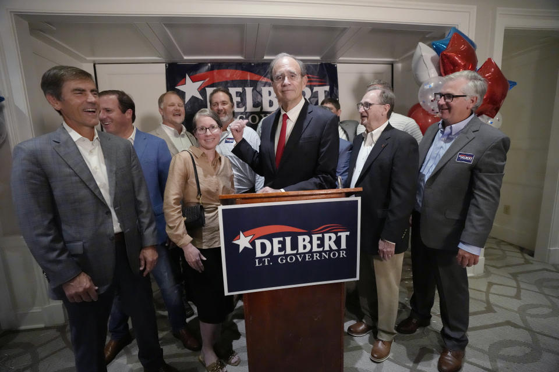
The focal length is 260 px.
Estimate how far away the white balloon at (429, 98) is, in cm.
234.6
